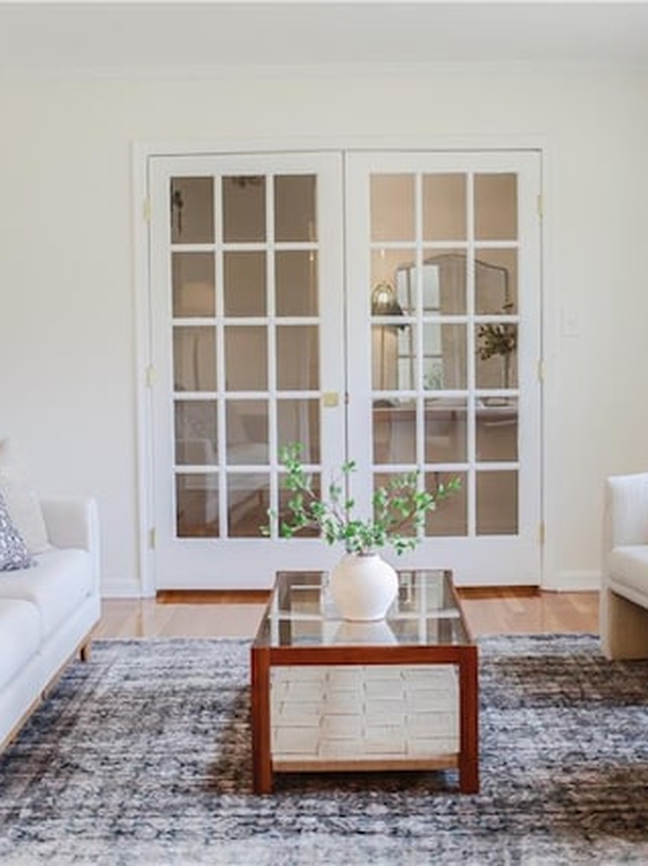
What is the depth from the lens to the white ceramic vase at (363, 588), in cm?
362.7
